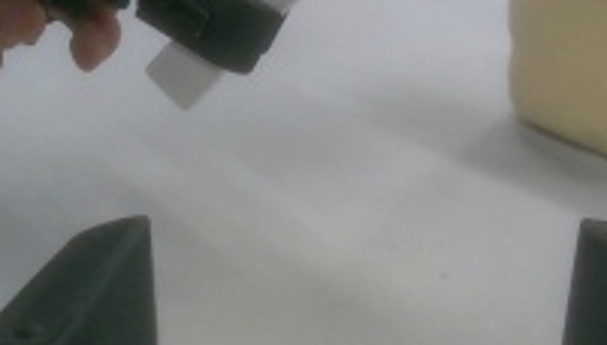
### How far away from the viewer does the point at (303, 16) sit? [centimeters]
44.1

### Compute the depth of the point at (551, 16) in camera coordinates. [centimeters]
25.6

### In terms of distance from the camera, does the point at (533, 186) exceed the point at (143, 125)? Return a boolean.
false

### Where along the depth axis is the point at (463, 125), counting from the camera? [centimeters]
31.3

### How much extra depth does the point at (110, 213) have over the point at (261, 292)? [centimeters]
5.6

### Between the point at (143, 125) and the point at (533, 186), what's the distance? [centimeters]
20.7

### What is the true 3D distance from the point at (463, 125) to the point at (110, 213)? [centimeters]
17.1

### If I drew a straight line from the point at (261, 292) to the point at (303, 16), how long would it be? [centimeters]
24.3

